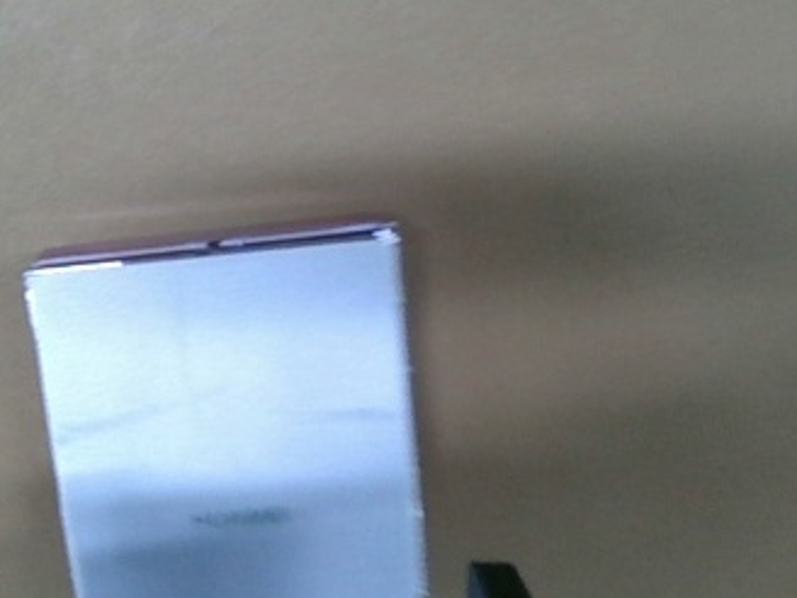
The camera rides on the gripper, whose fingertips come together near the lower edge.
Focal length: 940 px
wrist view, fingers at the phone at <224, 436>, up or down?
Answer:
Up.
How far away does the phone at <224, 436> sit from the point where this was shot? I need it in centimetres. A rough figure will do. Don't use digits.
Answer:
Nineteen centimetres.
